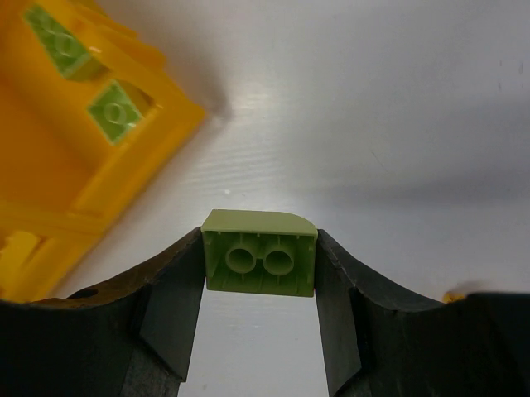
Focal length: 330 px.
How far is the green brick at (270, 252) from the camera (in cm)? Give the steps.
Physical size ≈ 4.5 cm
Edge pixels: (205, 248), (314, 255)
Apparent size = √((314 − 205)² + (255 − 248)²) = 109 px
Depth = focal length × physical size ÷ apparent size = 330 × 4.5 ÷ 109 = 13.6 cm
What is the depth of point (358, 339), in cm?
7.2
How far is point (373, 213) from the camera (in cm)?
21.6
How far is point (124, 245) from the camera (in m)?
0.260
